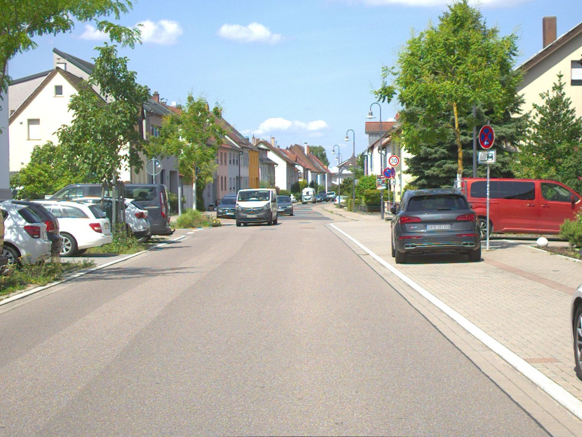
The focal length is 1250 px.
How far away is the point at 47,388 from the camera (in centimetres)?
1014

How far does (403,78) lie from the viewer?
3346 centimetres

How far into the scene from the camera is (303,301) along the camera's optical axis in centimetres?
1802

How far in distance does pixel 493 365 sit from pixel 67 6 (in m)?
12.1

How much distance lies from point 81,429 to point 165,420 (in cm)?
62

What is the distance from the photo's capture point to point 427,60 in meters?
31.6

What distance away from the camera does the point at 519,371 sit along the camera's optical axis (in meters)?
11.1

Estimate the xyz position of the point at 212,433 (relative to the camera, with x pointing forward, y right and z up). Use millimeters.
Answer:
(8054, -509, -1376)

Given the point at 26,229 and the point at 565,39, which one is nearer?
the point at 26,229

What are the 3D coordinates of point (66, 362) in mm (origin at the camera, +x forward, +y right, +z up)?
(11564, -2080, -1327)

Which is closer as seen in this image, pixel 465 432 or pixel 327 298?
pixel 465 432

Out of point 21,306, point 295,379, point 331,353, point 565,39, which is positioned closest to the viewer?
point 295,379

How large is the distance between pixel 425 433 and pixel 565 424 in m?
1.11

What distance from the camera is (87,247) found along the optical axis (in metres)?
32.0

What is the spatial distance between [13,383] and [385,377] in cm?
312

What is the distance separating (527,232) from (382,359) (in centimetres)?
2642

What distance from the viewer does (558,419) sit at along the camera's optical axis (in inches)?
340

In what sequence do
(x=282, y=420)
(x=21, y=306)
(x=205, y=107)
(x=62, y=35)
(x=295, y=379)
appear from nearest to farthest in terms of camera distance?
(x=282, y=420)
(x=295, y=379)
(x=21, y=306)
(x=62, y=35)
(x=205, y=107)

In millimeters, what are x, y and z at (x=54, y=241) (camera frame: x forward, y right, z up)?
(24650, -4660, -461)

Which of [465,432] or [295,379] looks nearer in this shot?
[465,432]

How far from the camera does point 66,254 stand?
90.1 feet

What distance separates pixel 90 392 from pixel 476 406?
9.90ft

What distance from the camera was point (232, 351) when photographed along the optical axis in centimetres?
1234
